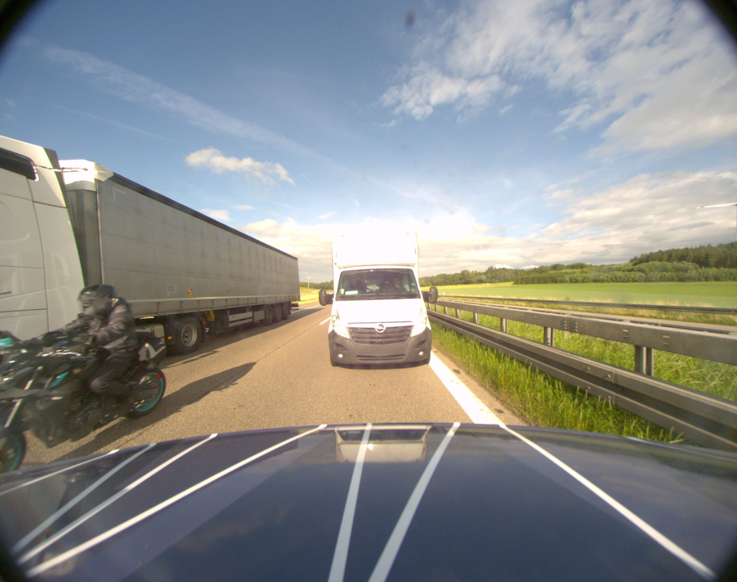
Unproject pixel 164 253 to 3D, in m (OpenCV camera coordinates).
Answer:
(-4.86, -0.95, 6.11)

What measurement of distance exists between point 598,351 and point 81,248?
25.3ft

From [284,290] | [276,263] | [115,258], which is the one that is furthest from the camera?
[284,290]

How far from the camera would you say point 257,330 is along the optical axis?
39.1 feet

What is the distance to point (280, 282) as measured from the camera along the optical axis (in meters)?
14.4

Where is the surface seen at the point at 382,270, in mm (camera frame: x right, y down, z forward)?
(281, -518, 5804)

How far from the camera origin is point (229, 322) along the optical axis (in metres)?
8.96

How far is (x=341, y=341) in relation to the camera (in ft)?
15.6

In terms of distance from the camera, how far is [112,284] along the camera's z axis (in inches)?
190

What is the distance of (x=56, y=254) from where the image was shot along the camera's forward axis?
13.4ft

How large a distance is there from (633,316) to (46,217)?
79.2 feet

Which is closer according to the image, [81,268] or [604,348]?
[604,348]

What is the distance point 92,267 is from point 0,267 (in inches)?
45.7

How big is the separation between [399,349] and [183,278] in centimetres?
594

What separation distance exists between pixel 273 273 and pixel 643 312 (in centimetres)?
2130

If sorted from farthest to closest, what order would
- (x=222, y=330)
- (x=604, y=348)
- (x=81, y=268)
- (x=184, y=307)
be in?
(x=222, y=330) → (x=184, y=307) → (x=81, y=268) → (x=604, y=348)

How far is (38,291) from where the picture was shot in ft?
12.5

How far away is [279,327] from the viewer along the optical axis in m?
12.5

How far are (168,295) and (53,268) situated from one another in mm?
2211

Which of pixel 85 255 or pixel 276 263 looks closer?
pixel 85 255

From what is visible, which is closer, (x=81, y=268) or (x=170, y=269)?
(x=81, y=268)

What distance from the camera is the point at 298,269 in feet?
58.8

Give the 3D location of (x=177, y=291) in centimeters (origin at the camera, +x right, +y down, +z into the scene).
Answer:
(-481, -5, 648)
